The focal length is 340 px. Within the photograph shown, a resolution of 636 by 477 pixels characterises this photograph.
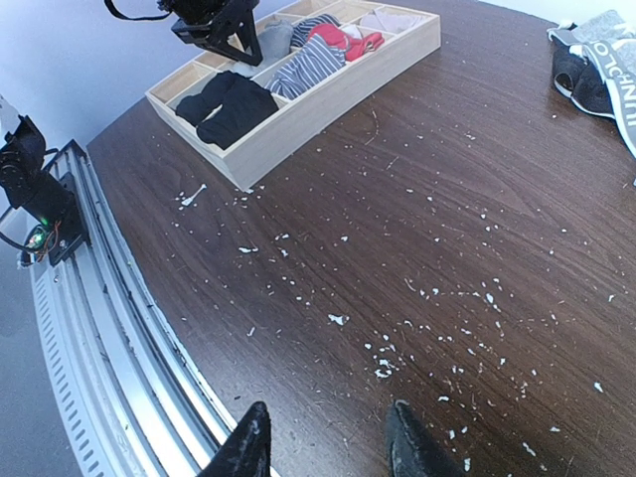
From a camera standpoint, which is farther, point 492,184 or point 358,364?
point 492,184

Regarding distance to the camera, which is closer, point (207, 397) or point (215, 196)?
point (207, 397)

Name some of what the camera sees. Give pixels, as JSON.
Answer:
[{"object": "white-lettered waistband", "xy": [596, 60]}]

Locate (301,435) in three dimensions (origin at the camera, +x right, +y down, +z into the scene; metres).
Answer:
(-0.014, 0.129, 0.193)

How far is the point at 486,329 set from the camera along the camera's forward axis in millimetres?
203

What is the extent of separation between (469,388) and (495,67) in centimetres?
37.8

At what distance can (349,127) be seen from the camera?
34.0 centimetres

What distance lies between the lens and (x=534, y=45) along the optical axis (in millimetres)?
372

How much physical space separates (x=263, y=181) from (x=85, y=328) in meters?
0.239

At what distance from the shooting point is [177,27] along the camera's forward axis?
1.020 ft

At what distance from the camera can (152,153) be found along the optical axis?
41.0 cm

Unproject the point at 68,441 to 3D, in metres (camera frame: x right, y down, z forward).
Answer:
(-0.234, 0.189, 0.208)

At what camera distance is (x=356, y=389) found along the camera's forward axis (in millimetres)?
203

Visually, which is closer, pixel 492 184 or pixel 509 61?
pixel 492 184

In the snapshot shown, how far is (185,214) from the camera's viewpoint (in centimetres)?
32.7

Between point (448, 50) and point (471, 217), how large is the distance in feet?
0.931

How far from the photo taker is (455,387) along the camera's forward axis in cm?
18.8

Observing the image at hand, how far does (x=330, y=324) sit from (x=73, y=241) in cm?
33.8
